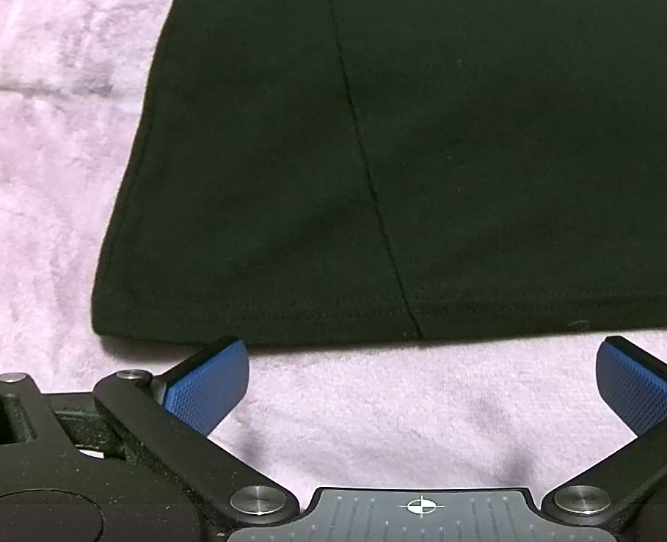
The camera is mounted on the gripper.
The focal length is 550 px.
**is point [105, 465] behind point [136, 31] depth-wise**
no

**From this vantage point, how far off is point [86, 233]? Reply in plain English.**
Somewhere near 228 millimetres.

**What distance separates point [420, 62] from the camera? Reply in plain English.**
Around 228 millimetres.

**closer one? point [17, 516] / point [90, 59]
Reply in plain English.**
It's point [17, 516].

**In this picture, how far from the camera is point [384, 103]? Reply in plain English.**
Its depth is about 224 millimetres.

